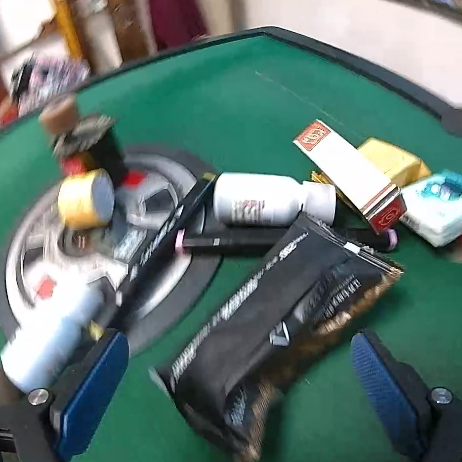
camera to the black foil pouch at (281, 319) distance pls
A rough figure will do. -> about 0.14 meters
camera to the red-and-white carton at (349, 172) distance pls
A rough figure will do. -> about 0.18 meters
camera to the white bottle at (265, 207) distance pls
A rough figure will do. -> about 0.20 meters
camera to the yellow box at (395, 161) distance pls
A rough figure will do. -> about 0.21 meters
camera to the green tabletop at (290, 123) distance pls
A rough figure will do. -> about 0.30 meters
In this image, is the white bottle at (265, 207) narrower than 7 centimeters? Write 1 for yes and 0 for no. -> 1
